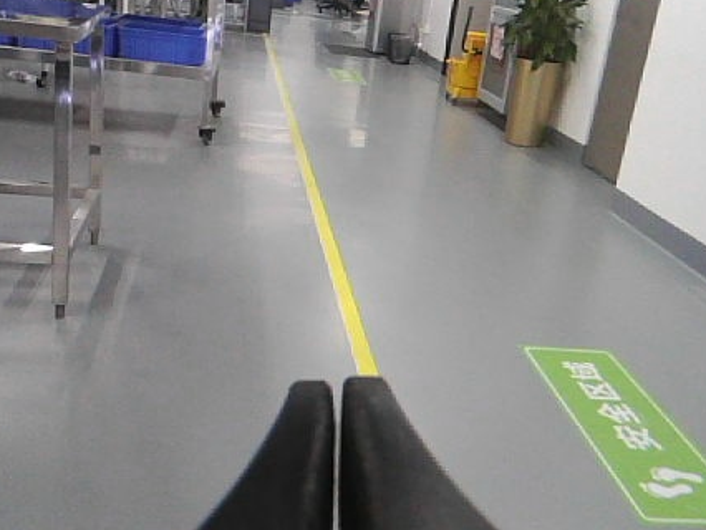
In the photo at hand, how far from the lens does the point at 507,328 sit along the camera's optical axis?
8.394ft

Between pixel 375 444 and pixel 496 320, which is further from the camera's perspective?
pixel 496 320

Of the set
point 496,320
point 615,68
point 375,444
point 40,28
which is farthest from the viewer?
point 615,68

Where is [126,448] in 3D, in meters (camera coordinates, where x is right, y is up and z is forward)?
(-0.473, -0.383, 1.732)

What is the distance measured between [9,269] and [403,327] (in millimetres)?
1191

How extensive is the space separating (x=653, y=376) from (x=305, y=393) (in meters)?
2.46

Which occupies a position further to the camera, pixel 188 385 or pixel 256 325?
pixel 256 325

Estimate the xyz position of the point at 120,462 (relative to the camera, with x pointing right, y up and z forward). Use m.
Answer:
(-0.473, -0.403, 1.687)

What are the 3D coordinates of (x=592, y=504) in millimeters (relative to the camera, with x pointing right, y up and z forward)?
(501, -501, 1759)

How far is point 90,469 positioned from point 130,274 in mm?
941

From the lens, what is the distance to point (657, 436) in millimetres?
2082

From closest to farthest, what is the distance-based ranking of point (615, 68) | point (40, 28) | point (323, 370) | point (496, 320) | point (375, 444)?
1. point (375, 444)
2. point (40, 28)
3. point (323, 370)
4. point (496, 320)
5. point (615, 68)

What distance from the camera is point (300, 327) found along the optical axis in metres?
2.38

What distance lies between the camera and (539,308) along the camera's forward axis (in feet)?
9.06

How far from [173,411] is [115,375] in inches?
8.48

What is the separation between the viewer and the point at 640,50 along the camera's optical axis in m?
4.17

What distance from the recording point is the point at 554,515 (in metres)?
1.70

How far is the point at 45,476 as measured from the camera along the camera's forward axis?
162.0 cm

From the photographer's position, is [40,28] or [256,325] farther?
[256,325]

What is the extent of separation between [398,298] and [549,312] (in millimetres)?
506

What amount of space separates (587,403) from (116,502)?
4.017 ft

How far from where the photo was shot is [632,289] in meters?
3.08

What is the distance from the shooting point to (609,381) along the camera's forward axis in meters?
2.32
